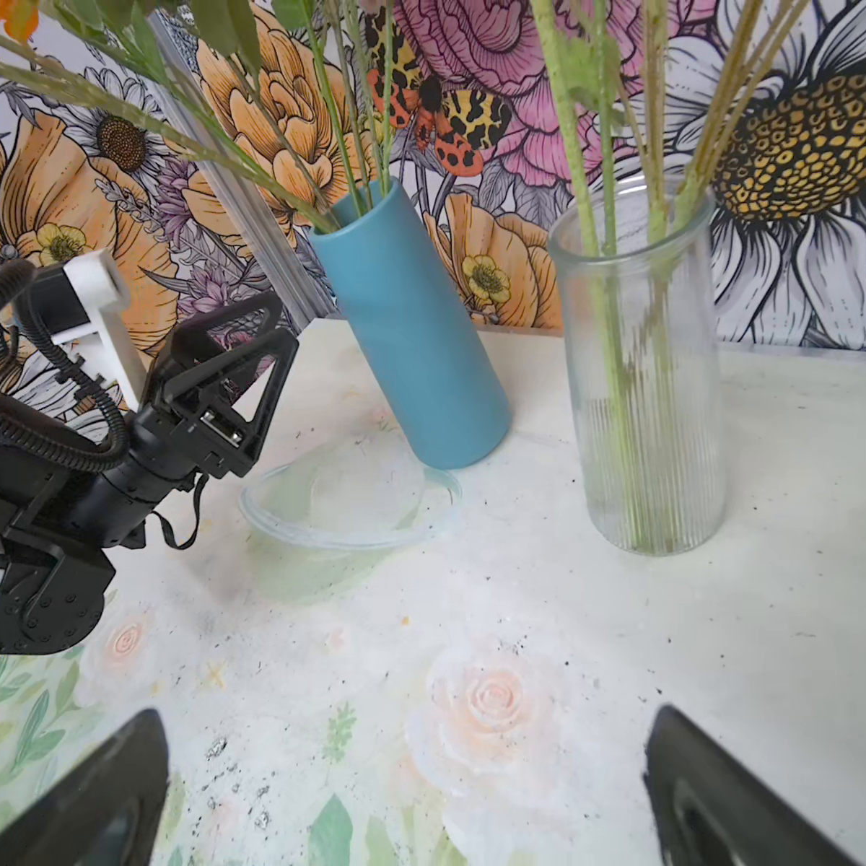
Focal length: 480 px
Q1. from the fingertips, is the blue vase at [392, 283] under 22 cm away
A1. No.

